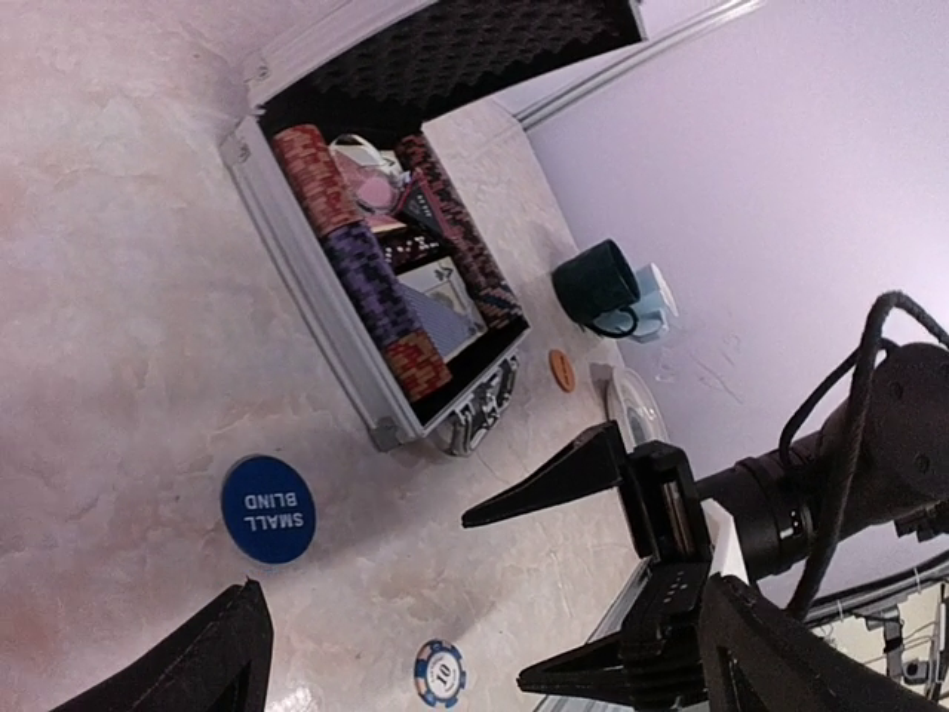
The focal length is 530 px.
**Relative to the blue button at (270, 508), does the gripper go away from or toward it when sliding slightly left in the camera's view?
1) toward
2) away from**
1) toward

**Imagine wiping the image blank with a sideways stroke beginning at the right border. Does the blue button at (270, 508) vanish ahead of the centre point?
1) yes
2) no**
2) no

